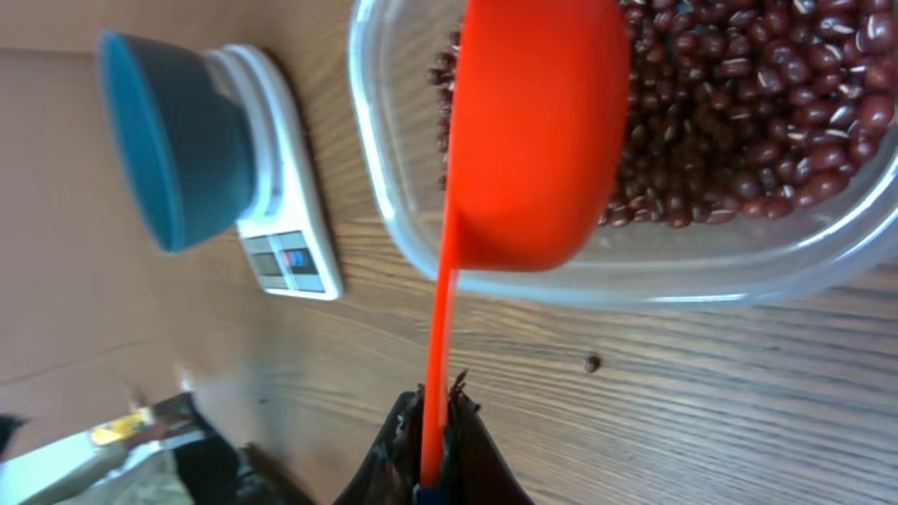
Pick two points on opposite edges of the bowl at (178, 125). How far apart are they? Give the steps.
True span ≈ 13.9 cm
Opposite edges: (148, 40), (216, 234)
Span in the image = √((216 − 148)² + (234 − 40)²) = 206 px
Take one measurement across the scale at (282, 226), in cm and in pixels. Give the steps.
True span ≈ 21.2 cm
Opposite edges: (235, 45), (300, 296)
Span in the image = √((300 − 235)² + (296 − 45)²) = 259 px
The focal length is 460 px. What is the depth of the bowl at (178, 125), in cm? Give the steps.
Distance = focal length × true span ÷ span in the image = 460 × 13.9 ÷ 206 = 31.0 cm
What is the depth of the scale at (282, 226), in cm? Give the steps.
Distance = focal length × true span ÷ span in the image = 460 × 21.2 ÷ 259 = 37.7 cm
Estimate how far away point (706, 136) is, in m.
0.133
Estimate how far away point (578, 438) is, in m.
0.233
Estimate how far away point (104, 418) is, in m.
0.985
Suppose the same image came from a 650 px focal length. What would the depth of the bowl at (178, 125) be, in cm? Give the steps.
Distance = focal length × true span ÷ span in the image = 650 × 13.9 ÷ 206 = 43.9 cm
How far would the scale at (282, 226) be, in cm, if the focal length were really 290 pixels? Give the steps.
Distance = focal length × true span ÷ span in the image = 290 × 21.2 ÷ 259 = 23.7 cm
